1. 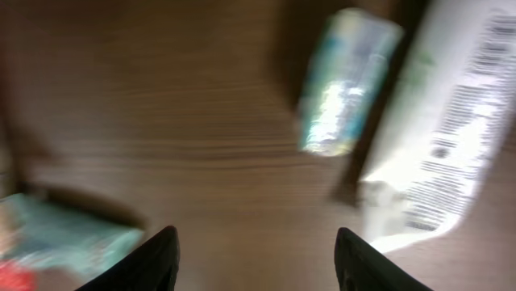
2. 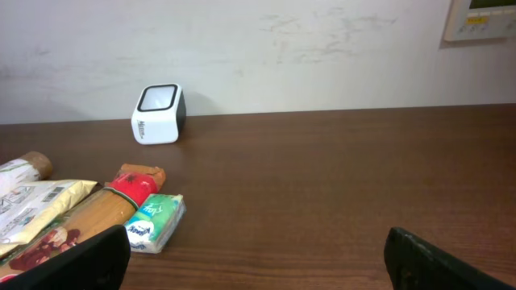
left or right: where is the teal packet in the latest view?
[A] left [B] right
[A]
